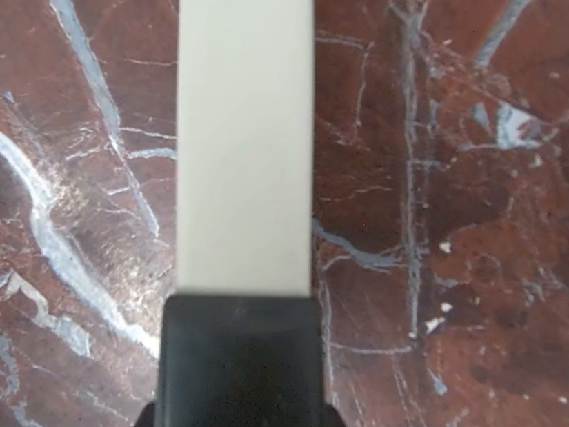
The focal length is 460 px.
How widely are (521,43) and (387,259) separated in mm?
61

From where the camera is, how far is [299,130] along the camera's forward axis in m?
0.081

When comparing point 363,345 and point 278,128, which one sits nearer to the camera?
point 278,128

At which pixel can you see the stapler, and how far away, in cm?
(246, 64), 8.1 cm

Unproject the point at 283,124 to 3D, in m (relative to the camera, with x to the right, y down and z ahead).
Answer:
(-0.001, -0.015, 0.081)

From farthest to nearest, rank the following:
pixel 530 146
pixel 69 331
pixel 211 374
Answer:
pixel 69 331, pixel 530 146, pixel 211 374

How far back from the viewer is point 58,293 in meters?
0.142

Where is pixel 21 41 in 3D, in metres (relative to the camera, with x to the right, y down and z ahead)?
(-0.077, -0.047, 0.124)

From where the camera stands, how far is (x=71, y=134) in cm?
13.0

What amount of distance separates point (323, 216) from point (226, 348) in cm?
6.1

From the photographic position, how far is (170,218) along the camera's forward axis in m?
0.134

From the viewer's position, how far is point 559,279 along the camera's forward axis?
0.430ft

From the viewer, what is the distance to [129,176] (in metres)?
0.132

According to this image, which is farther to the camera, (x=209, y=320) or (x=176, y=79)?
(x=176, y=79)

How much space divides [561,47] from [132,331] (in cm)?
13.6

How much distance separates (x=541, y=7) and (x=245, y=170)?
87 millimetres

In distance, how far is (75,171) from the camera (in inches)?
5.21

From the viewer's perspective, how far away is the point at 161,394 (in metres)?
0.076
